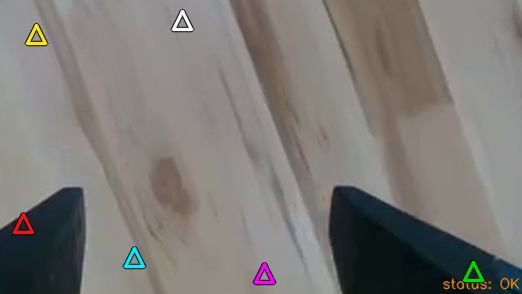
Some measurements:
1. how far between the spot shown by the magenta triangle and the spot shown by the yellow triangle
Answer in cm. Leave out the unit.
18.0
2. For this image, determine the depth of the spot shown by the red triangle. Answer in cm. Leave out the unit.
8.3
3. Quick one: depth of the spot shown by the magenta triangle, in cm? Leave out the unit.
32.5
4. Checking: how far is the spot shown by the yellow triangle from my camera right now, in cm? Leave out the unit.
29.9
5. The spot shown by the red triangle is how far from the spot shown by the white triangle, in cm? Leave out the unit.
23.1
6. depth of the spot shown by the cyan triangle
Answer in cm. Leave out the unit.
32.1
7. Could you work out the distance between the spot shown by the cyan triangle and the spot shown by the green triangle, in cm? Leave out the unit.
26.4
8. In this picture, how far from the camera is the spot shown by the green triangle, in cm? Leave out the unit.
7.9
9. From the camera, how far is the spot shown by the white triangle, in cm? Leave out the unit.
30.1
